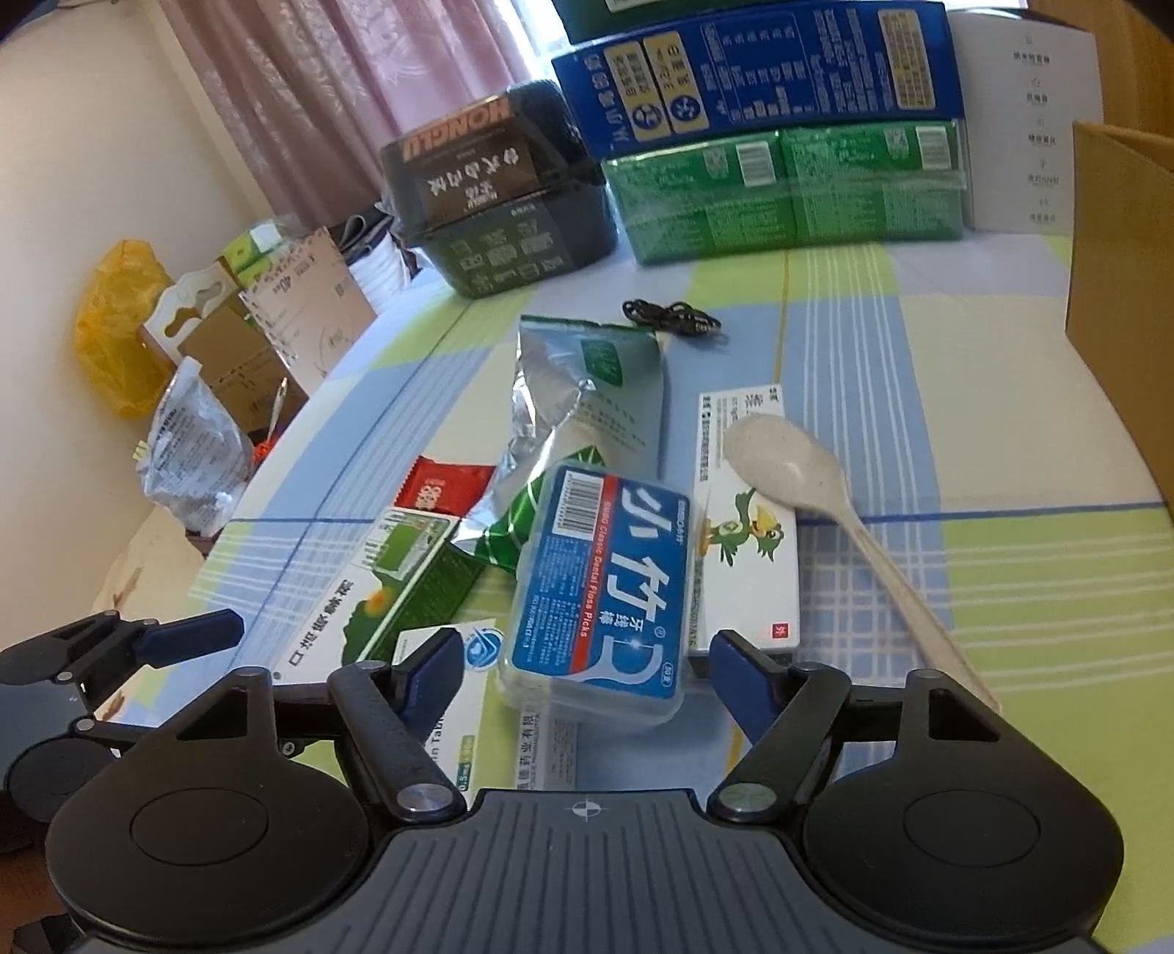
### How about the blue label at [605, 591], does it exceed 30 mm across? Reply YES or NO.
YES

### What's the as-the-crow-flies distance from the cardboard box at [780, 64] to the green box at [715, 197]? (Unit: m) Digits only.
0.114

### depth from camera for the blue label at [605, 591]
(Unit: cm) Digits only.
16.5

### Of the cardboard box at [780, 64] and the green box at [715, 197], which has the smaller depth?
cardboard box

